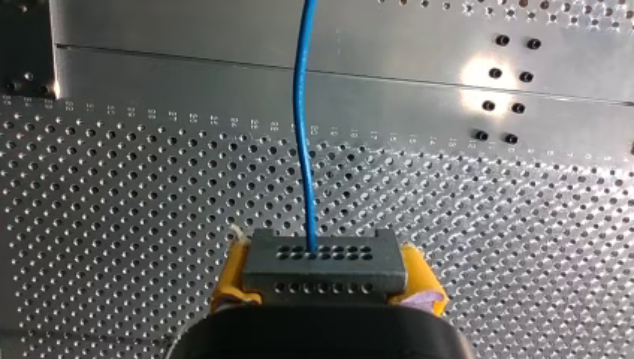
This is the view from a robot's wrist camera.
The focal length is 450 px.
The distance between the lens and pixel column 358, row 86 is 0.434 meters.
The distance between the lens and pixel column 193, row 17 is 0.414 meters.
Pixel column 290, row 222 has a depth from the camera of 0.477 meters.
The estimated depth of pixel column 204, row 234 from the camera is 0.481 meters.
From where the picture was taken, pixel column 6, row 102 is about 0.436 meters away.
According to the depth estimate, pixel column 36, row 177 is 0.460 meters from the camera.
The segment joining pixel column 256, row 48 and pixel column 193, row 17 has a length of 0.062 meters.
